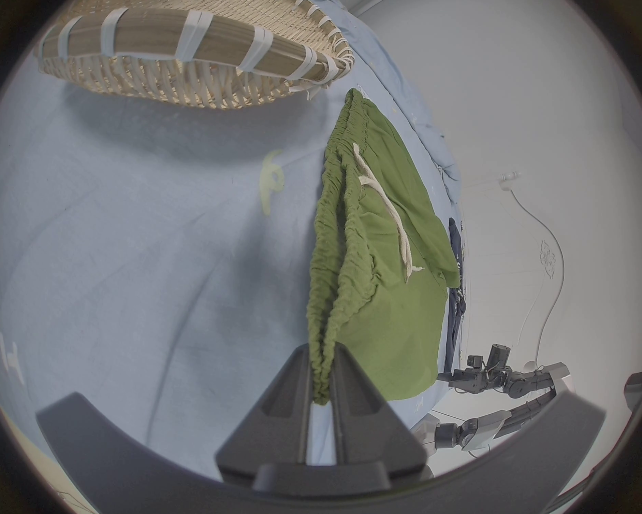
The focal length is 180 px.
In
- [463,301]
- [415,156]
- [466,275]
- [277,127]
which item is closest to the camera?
[277,127]

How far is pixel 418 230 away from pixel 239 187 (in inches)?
9.41

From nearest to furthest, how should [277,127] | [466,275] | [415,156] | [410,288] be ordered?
[277,127], [410,288], [415,156], [466,275]

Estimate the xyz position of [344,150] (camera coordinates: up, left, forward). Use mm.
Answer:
(108, -23, 162)

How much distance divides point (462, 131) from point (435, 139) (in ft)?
3.680

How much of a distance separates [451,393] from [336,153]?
1058mm

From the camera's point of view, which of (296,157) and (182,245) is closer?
(182,245)

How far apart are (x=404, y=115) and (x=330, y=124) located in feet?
1.722

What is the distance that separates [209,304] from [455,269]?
1.490 feet

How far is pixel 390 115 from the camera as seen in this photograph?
14.20 inches

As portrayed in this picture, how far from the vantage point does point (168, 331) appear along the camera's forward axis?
71mm

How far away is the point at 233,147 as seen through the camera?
106 mm

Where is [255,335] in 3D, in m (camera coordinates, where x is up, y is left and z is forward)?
(-0.051, 0.043, 0.105)

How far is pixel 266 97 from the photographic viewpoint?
7.8 centimetres

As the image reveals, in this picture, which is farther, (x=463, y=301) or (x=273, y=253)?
(x=463, y=301)

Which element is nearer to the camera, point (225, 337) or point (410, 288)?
point (225, 337)

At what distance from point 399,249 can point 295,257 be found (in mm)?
128

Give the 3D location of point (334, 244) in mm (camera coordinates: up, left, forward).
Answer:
(8, -9, 119)

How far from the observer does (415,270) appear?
0.272 m

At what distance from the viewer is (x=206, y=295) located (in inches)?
3.50

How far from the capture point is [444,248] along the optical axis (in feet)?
0.948

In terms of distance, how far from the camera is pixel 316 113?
0.169 m

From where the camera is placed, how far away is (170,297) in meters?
0.075
